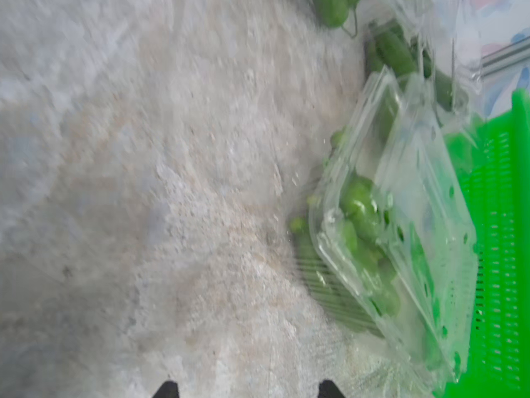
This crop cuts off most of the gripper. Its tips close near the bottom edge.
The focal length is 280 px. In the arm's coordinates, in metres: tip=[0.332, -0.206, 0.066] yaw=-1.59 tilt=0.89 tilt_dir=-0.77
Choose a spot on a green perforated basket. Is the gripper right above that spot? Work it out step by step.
Green perforated basket: pixel (509, 393)
Spot straight below the gripper: (181, 356)
Offset right in the picture ≈ 0.288 m
Offset up in the picture ≈ -0.065 m
Picture right, in the arm's axes = (cos(yaw), sin(yaw)) = (cos(-1.59), sin(-1.59)) = (-0.019, -1.000)
Picture up, in the arm's axes = (-sin(yaw), cos(yaw)) = (1.000, -0.019)
Move = offset right × picture right + offset up × picture up = 0.288 × (-0.019, -1.000) + (-0.065) × (1.000, -0.019) = (-0.070, -0.287) m
Goal = tip + move = (0.332, -0.206) + (-0.070, -0.287) = (0.262, -0.493) m
Distance to move = √((-0.070)² + (-0.287)²) = 0.295 m
Lined up (within 0.02 m)? 0.295 ≥ 0.02, so no
